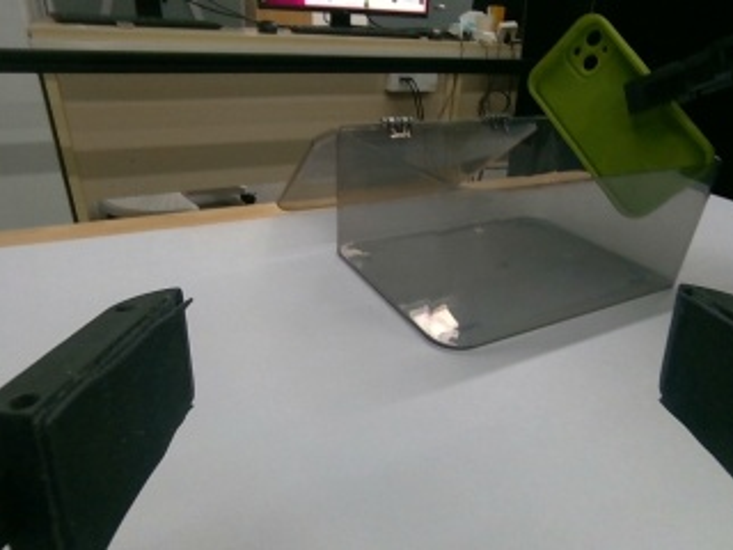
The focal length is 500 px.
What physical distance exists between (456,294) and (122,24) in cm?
140.7

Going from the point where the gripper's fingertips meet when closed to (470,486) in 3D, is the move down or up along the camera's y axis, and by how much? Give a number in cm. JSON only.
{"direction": "down", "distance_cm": 8.0}

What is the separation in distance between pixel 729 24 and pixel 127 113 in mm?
1426

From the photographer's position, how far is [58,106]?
1196 mm

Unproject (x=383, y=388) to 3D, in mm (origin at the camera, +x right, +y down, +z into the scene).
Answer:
(9, 59, 258)

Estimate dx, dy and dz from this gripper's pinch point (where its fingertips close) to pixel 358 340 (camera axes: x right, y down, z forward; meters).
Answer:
(-0.016, 0.031, 0.182)

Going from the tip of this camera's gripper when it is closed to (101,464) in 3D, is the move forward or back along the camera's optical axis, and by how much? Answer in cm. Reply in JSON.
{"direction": "back", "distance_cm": 4.5}

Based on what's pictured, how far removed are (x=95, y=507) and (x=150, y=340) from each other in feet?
0.080

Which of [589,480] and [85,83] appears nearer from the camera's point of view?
[589,480]

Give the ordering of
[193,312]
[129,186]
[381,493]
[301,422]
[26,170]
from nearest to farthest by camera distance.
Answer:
1. [381,493]
2. [301,422]
3. [193,312]
4. [26,170]
5. [129,186]

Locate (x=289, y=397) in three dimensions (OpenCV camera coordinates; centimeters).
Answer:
(-3.8, 6.1, 24.8)

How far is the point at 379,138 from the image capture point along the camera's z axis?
0.391 metres

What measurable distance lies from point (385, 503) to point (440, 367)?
9.5cm

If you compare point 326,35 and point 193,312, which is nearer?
point 193,312

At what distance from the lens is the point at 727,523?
19.2 centimetres

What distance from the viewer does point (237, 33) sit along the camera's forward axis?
4.385ft

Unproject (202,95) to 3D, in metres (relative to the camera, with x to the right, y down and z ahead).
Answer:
(-0.440, -0.484, 1.340)

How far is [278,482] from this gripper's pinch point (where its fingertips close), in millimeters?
127

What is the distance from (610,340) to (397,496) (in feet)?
0.599

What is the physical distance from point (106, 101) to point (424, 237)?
1.254 m

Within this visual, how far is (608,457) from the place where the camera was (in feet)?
0.724

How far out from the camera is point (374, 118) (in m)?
1.594

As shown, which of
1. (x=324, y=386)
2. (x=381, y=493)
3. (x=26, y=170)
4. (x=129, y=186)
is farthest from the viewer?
(x=129, y=186)

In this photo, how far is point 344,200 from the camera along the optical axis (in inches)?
14.39

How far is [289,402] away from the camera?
24.6cm

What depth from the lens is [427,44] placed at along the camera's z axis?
1.554m

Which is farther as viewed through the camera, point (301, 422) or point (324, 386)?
point (324, 386)
